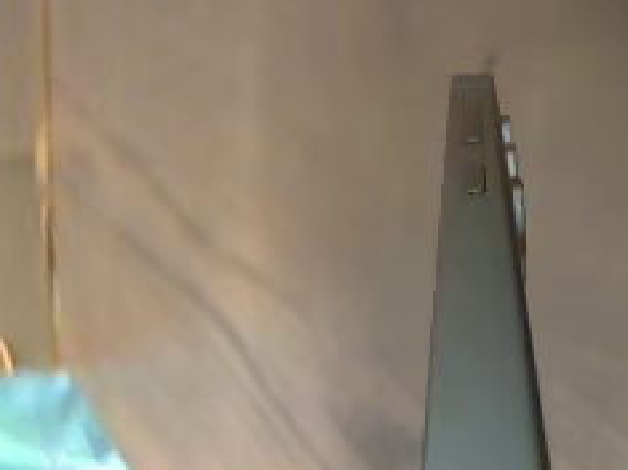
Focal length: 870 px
Input: Tell me how far into the scene the surface at 578,372 sits, measured from the camera. A rough figure will do.
Output: 263mm
Input: From where this photo was taken, how far away is the surface at 9,313? A rough figure will do.
Output: 839mm
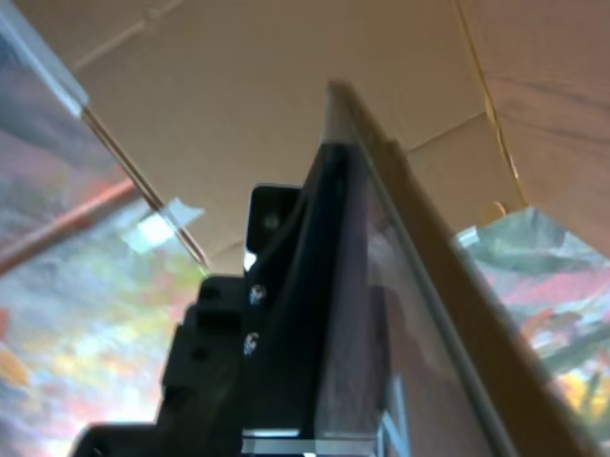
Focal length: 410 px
Input: Tell me how far into the scene the surface at 84,425 sits, measured from the camera. A rough figure will do.
Output: 976mm
Input: From where this photo was taken, how far away is the surface at 36,284? A rough figure will do.
Output: 801mm
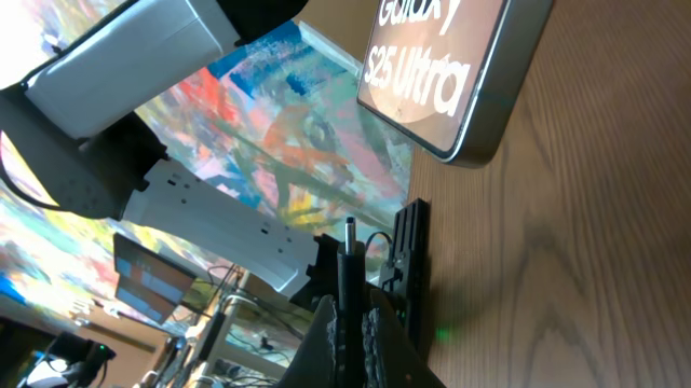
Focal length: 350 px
Input: Tell me how far into the scene the surface at 207,300 sits, measured from the camera. A rough figure will do.
Output: 2054mm
Input: From where this photo was taken, how far away is the surface at 585,53? A rough figure will do.
Output: 444mm
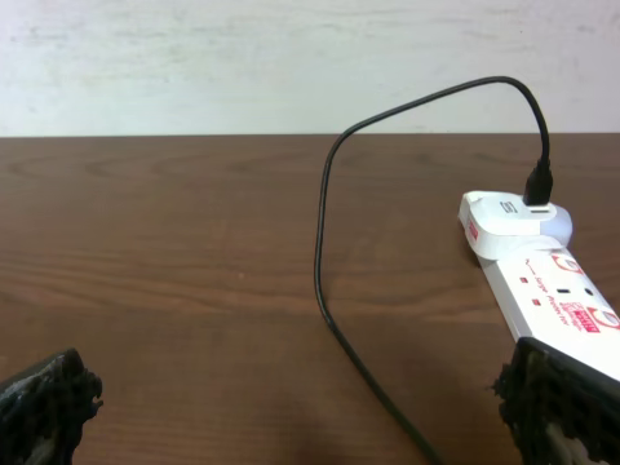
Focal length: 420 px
Input: Tell me how far into the scene the surface at 487,153 sits, measured from the camera. A rough figure will do.
Output: 534mm
Input: From where this photo was taken, how far away is the surface at 103,299? A rough figure will do.
Output: 334mm
